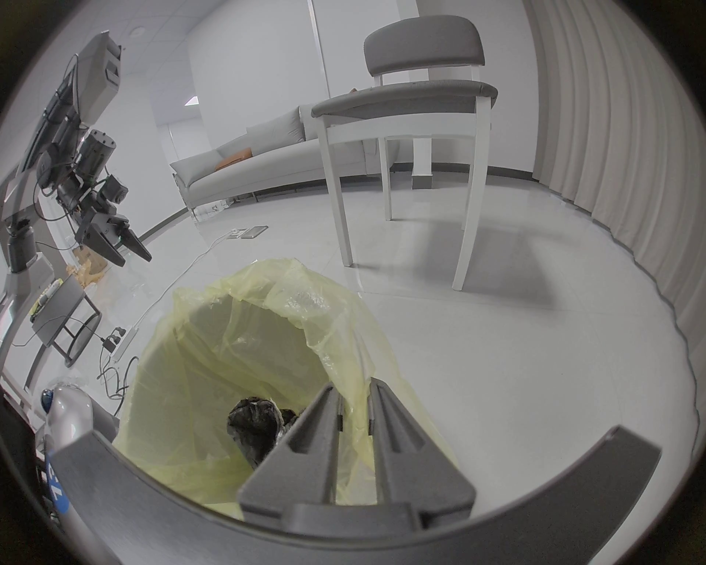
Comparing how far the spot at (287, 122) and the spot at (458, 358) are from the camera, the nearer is the spot at (458, 358).
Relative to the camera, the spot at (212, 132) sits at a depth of 182.9 cm.
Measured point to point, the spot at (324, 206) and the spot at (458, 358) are 108.3 cm apart.
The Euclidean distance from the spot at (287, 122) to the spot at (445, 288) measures 202.0 cm.
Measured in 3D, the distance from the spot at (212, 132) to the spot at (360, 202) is 268.0 cm.
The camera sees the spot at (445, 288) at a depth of 46.2 cm.
